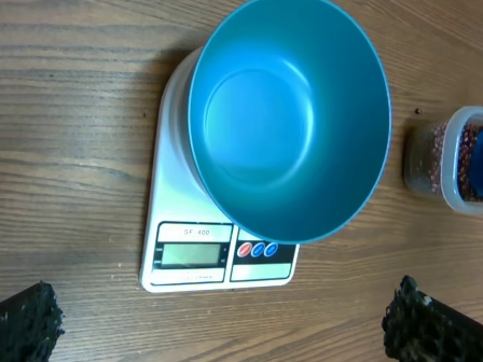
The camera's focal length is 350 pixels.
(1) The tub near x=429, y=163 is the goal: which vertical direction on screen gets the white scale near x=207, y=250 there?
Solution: up
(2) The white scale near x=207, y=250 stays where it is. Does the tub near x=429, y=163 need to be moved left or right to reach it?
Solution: left
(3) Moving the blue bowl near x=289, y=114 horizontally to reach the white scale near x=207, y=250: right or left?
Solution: left
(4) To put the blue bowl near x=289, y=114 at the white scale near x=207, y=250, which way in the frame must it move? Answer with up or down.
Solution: down
